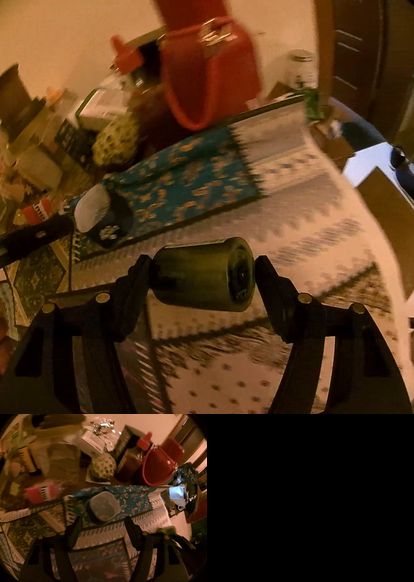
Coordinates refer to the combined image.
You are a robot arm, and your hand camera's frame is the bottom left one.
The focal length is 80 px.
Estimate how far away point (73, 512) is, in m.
0.171
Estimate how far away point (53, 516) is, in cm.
15.4
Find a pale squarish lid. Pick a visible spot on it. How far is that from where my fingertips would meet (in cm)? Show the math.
Where the fingertips would meet: pixel (103, 517), depth: about 13.1 cm
Pale squarish lid: pixel (104, 506), depth: about 15.6 cm
Forward = object depth - fingertip depth = 15.6 - 13.1 = 2.5 cm
Right of the fingertips: about 0.3 cm
Down from the fingertips: about -1.6 cm
Distance = sqrt(forward^2 + right^2 + down^2) = sqrt(2.5^2 + 0.3^2 + (-1.6)^2) = 3.0 cm
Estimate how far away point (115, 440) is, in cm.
27.6
